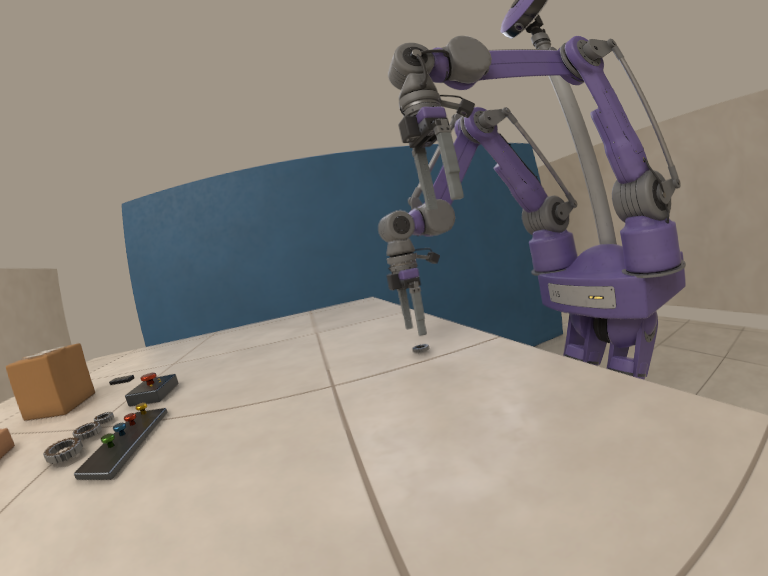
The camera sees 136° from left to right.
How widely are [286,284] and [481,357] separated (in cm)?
169.1

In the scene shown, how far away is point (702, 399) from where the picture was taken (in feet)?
0.797

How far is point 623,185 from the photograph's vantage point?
561 millimetres

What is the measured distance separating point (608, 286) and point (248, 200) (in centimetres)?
205.1

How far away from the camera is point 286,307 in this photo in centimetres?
208.4

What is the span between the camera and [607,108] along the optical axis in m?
0.496

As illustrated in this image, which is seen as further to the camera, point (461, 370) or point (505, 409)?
point (461, 370)

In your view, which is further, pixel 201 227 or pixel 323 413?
pixel 201 227

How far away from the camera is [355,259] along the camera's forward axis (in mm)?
2189

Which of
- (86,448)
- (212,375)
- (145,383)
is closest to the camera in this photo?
(86,448)

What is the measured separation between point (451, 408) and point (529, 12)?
1.001 m

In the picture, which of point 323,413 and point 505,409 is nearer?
point 505,409

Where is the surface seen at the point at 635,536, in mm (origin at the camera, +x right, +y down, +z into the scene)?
(189, 187, 139)

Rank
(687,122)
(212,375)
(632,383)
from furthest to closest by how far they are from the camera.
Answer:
(687,122) → (212,375) → (632,383)

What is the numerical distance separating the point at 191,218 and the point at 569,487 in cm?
231.0

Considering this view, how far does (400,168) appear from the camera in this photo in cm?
224.1

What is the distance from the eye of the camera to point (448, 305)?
2381 millimetres

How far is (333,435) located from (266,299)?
1.772m

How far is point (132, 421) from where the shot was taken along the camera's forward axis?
18.77 inches

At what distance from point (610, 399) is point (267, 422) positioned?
0.527m

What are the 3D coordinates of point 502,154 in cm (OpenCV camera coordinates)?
(32.5, -36.6, 79.8)

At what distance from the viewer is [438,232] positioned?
28.88 inches

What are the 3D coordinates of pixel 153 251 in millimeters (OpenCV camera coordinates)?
(-1576, -250, 1822)
